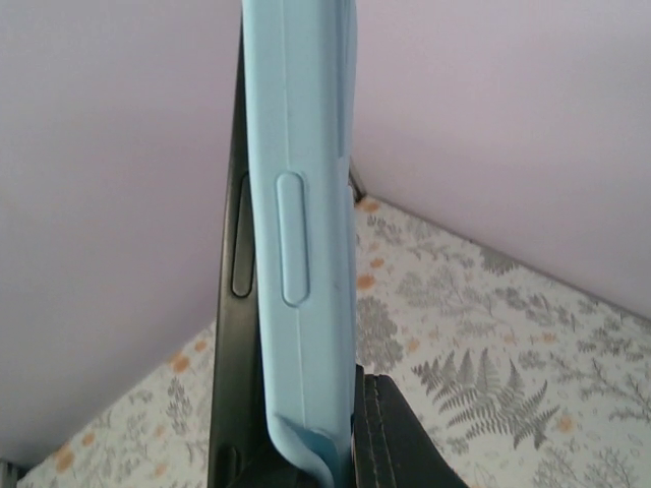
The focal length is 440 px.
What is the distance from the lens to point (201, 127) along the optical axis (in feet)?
2.17

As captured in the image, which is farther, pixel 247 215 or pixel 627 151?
pixel 627 151

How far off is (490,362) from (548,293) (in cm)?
11.3

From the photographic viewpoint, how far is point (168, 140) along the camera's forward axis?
0.65 metres

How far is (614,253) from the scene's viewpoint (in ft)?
1.38

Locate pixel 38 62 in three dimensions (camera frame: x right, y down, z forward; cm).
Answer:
(-34.7, -21.9, 53.5)

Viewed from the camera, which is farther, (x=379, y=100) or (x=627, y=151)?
(x=379, y=100)

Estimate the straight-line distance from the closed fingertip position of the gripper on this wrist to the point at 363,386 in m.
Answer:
0.02

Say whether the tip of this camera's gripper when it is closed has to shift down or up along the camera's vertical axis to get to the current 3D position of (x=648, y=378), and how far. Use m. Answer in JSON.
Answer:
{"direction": "down", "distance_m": 0.092}

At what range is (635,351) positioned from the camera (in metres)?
0.42

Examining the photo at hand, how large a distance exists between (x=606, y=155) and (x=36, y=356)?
0.77m

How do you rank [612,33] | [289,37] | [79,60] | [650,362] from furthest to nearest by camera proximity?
[79,60]
[650,362]
[612,33]
[289,37]

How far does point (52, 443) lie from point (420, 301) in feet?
2.11

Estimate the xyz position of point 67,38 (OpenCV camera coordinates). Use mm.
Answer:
(-316, -253, 542)

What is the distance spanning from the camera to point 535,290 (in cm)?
51.6

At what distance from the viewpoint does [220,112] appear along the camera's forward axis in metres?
0.67

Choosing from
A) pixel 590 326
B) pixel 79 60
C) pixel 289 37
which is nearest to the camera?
pixel 289 37

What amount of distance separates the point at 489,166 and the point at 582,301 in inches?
7.28

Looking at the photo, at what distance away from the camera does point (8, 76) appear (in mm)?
526

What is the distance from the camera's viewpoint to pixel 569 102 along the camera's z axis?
35.4cm

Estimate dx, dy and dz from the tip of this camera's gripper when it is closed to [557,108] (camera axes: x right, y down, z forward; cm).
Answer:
(19.4, -15.1, 27.2)

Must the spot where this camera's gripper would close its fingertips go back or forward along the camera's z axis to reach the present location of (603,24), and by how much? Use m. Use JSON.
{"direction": "forward", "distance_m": 0.200}

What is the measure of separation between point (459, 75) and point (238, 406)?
44.2 centimetres

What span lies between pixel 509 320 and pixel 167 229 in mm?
513

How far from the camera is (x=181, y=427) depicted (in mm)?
591

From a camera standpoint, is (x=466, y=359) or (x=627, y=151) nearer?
(x=627, y=151)

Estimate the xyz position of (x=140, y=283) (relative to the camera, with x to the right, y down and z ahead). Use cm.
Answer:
(-29.3, 6.2, 70.1)
